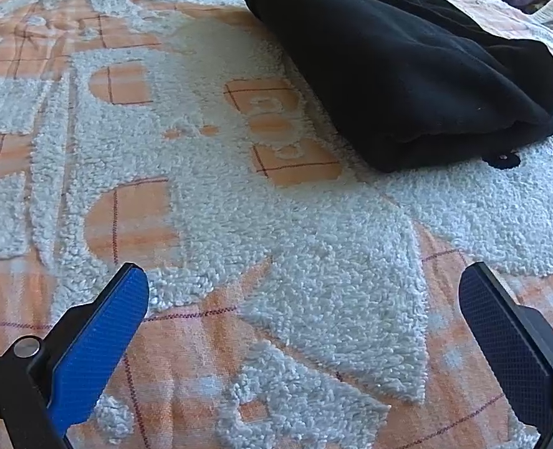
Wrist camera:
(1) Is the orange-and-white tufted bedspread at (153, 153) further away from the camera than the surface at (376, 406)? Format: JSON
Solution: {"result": true}
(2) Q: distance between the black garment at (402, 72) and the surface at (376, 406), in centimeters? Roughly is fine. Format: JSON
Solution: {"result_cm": 16}
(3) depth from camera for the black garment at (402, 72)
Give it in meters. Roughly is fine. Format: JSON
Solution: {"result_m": 0.18}
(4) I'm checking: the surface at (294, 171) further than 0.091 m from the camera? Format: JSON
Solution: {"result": true}
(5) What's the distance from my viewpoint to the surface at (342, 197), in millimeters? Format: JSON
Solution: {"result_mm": 193}
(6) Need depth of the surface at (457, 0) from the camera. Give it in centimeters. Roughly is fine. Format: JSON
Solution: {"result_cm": 47}
